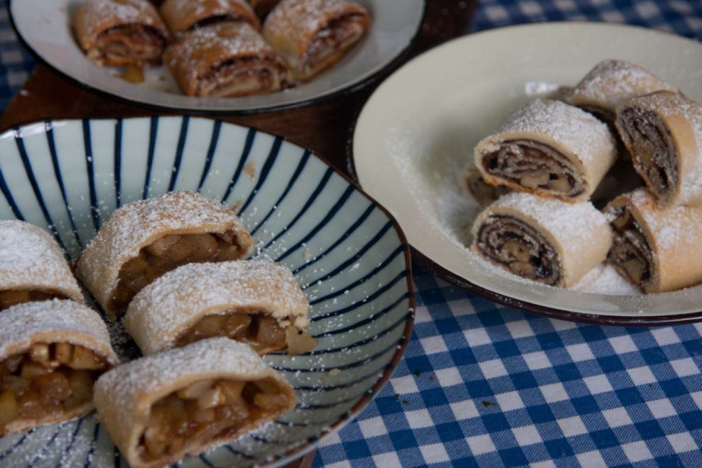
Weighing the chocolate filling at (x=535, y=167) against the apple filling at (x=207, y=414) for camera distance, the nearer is the apple filling.
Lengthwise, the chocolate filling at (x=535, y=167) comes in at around 0.052 m.
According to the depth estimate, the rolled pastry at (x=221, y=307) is 0.494 m from the camera.
